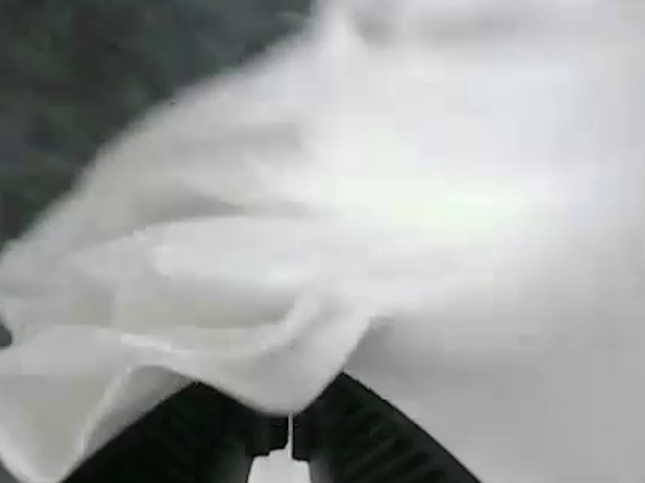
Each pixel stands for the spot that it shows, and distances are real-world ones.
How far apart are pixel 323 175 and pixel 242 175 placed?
14mm

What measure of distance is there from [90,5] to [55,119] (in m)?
0.02

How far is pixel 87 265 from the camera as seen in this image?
127 millimetres

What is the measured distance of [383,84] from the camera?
0.11 metres

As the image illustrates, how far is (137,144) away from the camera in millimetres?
119

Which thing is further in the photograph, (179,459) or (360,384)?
(360,384)

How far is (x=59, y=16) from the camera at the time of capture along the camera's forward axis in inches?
4.41

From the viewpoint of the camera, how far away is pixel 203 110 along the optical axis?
114 mm

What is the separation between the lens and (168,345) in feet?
0.43

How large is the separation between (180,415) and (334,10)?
0.221ft

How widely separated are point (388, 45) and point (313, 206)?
0.03 m

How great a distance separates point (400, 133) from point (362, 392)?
0.04m

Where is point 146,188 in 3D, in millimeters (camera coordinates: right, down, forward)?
(-30, -9, 119)

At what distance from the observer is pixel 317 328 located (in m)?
0.13

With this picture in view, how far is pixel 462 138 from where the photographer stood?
0.11 m

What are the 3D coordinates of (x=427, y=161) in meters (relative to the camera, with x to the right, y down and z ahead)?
(0.017, -0.013, 0.115)

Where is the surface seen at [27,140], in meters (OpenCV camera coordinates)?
(-0.051, -0.018, 0.122)

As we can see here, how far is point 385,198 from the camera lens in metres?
0.12

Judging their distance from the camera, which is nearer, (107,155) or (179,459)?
(179,459)

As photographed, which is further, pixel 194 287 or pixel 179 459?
pixel 194 287

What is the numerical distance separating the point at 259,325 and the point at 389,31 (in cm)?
5.8
